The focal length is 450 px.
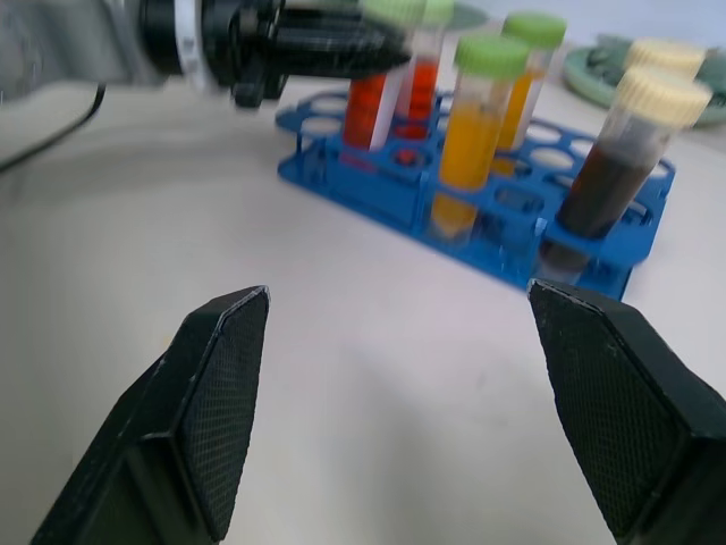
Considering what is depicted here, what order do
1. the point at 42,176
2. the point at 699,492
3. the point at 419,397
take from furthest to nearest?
1. the point at 42,176
2. the point at 419,397
3. the point at 699,492

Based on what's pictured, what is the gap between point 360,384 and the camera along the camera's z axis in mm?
203

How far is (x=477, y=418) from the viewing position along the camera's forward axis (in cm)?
19.0

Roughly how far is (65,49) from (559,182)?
11.06 inches

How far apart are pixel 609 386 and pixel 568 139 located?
294 millimetres

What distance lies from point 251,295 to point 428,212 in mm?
198

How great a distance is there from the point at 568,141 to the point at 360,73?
0.546 feet

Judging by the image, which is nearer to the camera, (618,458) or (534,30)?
(618,458)

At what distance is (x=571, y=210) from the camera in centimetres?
22.8

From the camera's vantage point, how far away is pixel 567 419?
8.4cm

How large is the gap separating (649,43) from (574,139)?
0.306 ft

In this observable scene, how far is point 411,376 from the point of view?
8.17 inches

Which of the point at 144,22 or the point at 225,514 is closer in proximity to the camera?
the point at 225,514

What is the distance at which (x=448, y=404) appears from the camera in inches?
7.73

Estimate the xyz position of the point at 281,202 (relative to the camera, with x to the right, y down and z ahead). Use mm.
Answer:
(-51, -47, 305)

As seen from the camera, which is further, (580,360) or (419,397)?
(419,397)

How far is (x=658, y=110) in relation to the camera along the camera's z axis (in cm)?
18.3

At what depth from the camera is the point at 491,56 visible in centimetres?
20.3

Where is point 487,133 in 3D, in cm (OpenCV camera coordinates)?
(6.6, -7.0, 22.9)

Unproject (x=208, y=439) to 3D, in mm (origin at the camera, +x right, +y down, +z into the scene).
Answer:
(-22, 24, 64)

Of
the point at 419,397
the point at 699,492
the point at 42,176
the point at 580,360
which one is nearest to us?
the point at 699,492

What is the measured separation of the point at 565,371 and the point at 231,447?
0.062 metres

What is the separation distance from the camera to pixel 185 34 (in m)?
0.217
